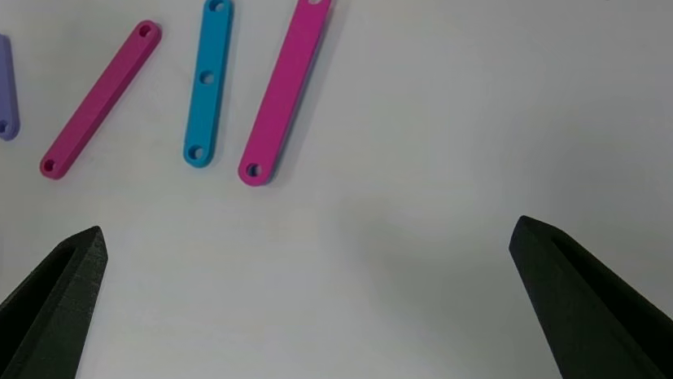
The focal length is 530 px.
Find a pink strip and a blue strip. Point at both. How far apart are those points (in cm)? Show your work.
Pink strip: at (89, 116), depth: about 35.9 cm
Blue strip: at (216, 30), depth: about 34.3 cm
Difference in the image plane: about 10.2 cm
Depth difference = 35.9 - 34.3 = 1.6 cm
Distance = sqrt(difference in the image plane^2 + depth difference^2) = sqrt(10.2^2 + 1.6^2) = 10.3 cm
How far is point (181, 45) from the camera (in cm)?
35.8
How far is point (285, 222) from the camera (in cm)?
31.5
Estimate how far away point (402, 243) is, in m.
0.294
